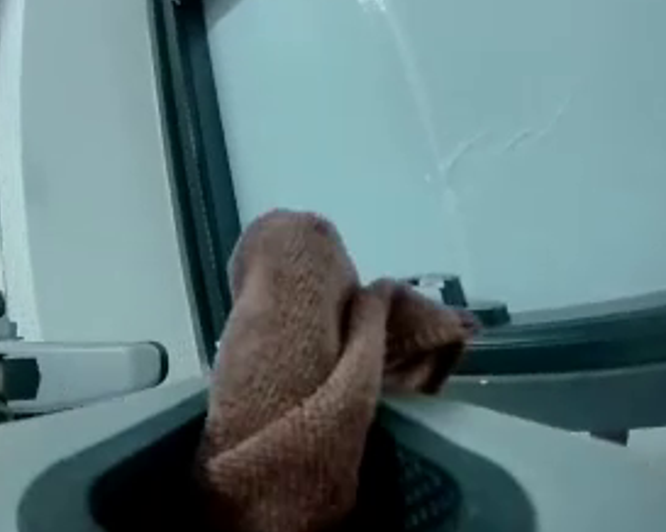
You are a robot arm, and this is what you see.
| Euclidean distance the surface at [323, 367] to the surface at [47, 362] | 15 centimeters |
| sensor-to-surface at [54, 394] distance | 14 centimeters |
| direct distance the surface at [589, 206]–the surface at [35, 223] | 75 centimeters |
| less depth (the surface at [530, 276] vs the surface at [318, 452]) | the surface at [318, 452] |
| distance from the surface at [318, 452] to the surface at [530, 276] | 41 centimeters |
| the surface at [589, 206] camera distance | 37 centimeters |
